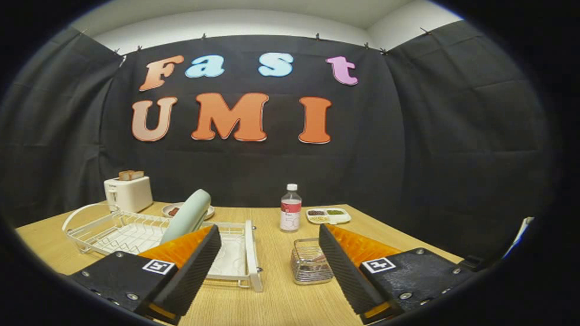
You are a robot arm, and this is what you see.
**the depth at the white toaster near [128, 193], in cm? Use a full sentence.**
The white toaster near [128, 193] appears at a camera distance of 49cm.

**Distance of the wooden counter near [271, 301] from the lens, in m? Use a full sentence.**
Relative to the camera, the wooden counter near [271, 301] sits at a depth of 0.25m.

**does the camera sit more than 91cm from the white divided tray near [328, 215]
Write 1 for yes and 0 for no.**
0

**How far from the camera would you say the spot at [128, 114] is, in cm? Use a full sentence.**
The spot at [128, 114] appears at a camera distance of 75cm.

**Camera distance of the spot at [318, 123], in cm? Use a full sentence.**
The distance from the camera to the spot at [318, 123] is 90cm.

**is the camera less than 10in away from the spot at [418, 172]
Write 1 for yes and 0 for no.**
0

